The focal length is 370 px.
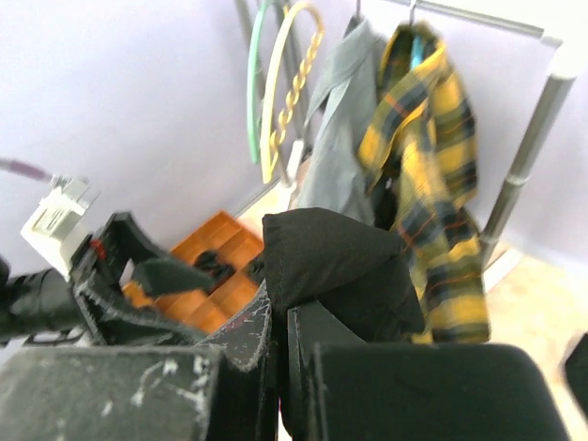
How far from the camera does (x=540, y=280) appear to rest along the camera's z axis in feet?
2.349

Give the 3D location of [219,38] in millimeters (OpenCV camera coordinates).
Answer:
(-151, -372, 747)

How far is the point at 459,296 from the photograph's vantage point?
1.588ft

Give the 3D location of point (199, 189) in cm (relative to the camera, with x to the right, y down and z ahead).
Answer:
(-22.8, -7.6, 88.6)

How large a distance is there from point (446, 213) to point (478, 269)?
0.116m

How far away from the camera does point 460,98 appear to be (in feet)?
1.943

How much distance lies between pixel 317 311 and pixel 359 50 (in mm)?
404

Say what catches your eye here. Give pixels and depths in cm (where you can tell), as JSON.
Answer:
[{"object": "green hanger", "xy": [251, 83]}, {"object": "black shirt", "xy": [329, 262]}, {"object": "yellow hanger", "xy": [279, 93]}, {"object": "plaid shirt", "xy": [432, 154], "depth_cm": 39.0}, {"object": "grey shirt", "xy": [339, 135], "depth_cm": 40.8}]

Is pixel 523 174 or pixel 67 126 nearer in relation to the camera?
pixel 523 174

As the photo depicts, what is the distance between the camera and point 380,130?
0.407 metres

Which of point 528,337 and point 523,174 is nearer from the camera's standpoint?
point 523,174

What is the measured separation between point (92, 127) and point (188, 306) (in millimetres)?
399

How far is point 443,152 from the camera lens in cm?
64.8

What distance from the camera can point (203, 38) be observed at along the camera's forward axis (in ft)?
2.360

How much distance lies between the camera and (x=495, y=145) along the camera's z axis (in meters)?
0.694

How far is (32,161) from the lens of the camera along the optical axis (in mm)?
599

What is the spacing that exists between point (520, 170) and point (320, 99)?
234 mm

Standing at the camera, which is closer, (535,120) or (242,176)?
(535,120)
